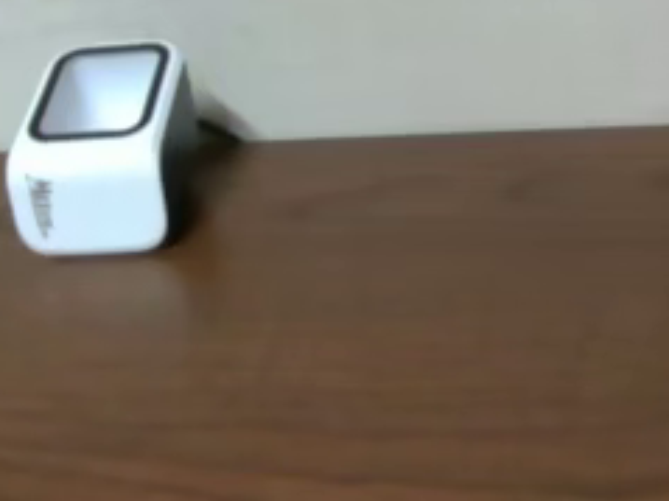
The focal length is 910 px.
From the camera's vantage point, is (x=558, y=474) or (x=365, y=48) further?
(x=365, y=48)

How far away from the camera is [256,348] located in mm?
428

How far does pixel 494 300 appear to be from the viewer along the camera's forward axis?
1.432ft

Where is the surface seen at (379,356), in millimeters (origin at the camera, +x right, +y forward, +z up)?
(21, 411, -48)

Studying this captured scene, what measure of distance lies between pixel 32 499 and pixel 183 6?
1.139 ft

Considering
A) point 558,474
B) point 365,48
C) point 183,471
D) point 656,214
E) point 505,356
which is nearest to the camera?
point 558,474

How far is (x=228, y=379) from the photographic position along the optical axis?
1.349 feet

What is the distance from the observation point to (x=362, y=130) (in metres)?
0.618

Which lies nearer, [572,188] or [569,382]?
[569,382]

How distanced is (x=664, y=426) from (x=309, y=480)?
140 mm

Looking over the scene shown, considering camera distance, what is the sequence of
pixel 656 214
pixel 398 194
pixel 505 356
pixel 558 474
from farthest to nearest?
1. pixel 398 194
2. pixel 656 214
3. pixel 505 356
4. pixel 558 474

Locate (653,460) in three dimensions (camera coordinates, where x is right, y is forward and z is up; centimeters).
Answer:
(12.0, 33.2, -7.9)

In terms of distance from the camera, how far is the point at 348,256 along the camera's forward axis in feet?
1.615

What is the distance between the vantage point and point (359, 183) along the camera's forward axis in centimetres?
56.6

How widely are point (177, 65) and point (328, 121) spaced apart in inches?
4.71

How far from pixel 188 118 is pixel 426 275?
0.638ft

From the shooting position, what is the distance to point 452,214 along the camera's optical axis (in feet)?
1.690

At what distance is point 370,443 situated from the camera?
362 millimetres

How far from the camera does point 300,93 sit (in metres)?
0.612

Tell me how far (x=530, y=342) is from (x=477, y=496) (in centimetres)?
9.6

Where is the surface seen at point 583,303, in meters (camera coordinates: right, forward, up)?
(0.119, 0.424, -0.025)

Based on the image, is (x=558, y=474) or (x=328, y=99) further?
(x=328, y=99)

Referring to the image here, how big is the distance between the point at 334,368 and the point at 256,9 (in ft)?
0.916
